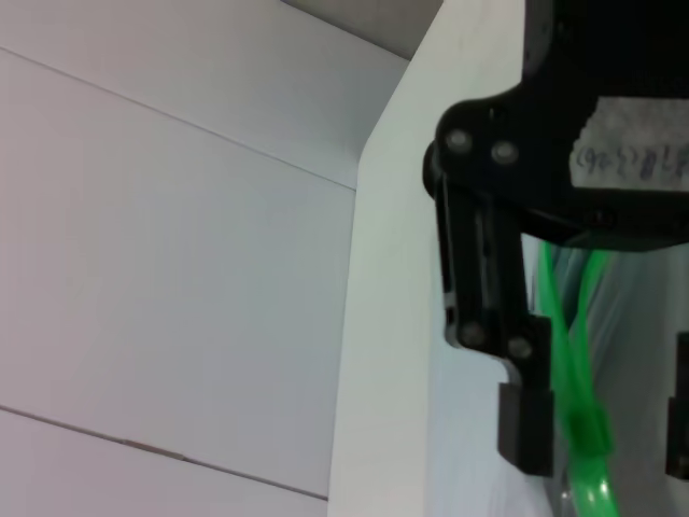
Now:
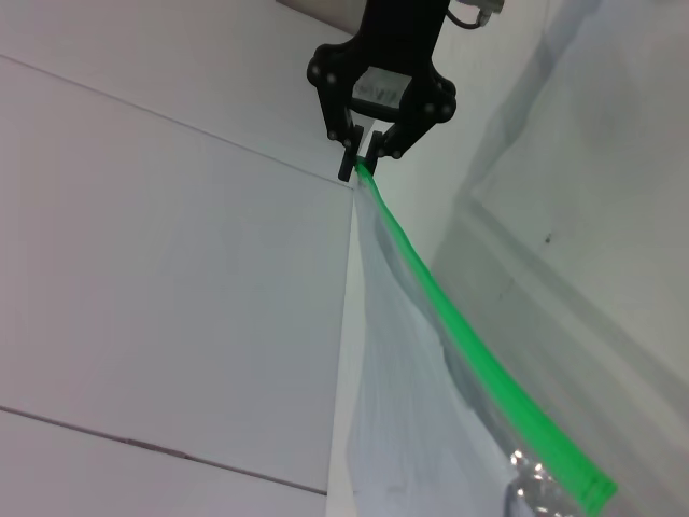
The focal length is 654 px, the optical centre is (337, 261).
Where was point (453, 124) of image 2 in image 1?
hidden
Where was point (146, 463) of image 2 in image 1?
[143, 465]
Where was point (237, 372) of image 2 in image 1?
[237, 372]
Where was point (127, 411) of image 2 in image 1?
[124, 411]
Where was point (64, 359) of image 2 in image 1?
[60, 356]
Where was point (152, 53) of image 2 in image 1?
[155, 48]
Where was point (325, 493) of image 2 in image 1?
[326, 498]
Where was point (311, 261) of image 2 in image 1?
[314, 261]
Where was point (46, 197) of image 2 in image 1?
[46, 191]
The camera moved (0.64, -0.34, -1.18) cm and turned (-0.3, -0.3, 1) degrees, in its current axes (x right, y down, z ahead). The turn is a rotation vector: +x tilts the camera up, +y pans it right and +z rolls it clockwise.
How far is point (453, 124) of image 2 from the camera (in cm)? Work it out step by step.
Same point in image 1: hidden, so can't triangulate
Depth by eye ≈ 54.6 cm
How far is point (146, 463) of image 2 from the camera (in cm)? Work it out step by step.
Same point in image 1: (143, 465)
Lens distortion: small
Without the rotation = (143, 465) rotated by (0.3, 0.3, -1) degrees = (151, 464)
Disparity in x = 151 - 146 = 5 px, too small to triangulate
Depth by eye ≈ 49.8 cm
